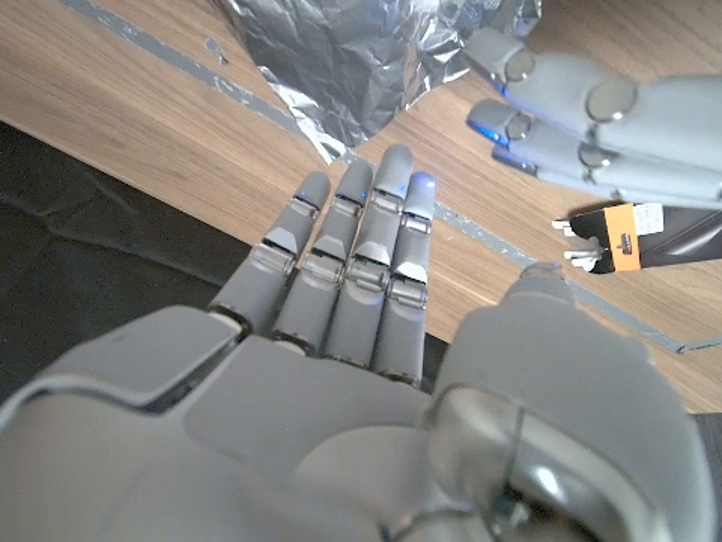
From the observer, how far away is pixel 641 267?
0.32 m

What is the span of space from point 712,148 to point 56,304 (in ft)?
1.98

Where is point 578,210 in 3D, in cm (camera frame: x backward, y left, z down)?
(-30.5, -20.0, -5.1)

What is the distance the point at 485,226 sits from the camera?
0.36 metres

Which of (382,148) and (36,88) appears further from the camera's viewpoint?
(36,88)

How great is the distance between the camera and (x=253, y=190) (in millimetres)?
431

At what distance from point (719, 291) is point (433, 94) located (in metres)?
0.34

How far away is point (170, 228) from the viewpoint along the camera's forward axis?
0.51 metres

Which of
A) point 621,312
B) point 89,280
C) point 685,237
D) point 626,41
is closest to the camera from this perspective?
point 626,41

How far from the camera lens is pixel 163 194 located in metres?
0.50

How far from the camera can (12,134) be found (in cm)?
49.2

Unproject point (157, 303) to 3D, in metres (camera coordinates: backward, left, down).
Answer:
(-0.469, 0.283, 0.042)

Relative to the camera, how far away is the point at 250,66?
29.5 centimetres

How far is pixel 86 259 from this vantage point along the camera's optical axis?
1.534 feet

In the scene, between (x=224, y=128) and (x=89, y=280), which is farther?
(x=89, y=280)

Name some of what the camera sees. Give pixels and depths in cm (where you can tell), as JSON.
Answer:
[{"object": "foil", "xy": [333, 62]}, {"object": "package", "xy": [677, 232], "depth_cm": 27.7}]

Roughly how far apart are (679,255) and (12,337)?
28.53 inches

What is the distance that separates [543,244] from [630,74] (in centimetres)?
16.6
